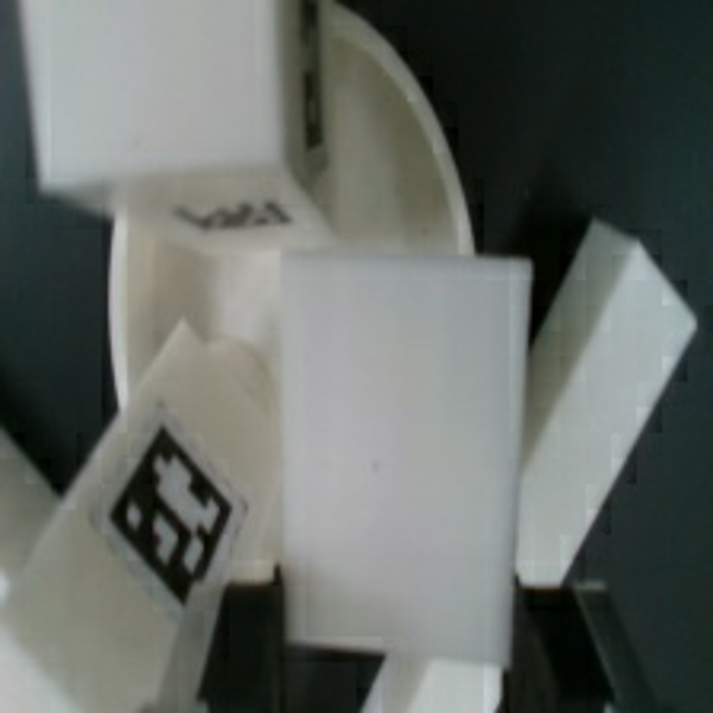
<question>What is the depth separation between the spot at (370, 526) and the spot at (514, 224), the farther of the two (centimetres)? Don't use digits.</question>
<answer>seven centimetres</answer>
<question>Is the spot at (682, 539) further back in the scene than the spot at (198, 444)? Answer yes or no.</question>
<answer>yes</answer>
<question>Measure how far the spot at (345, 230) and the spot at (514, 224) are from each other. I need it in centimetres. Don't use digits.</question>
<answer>five centimetres</answer>
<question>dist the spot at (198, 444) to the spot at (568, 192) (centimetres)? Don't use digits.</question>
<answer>eleven centimetres</answer>
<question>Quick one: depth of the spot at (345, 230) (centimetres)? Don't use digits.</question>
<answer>sixteen centimetres</answer>
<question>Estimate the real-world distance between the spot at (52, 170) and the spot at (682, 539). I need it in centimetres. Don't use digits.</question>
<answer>nineteen centimetres</answer>
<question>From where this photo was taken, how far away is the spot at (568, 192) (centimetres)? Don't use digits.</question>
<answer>fifteen centimetres</answer>
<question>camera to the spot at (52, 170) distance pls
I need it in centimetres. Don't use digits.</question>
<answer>seven centimetres</answer>
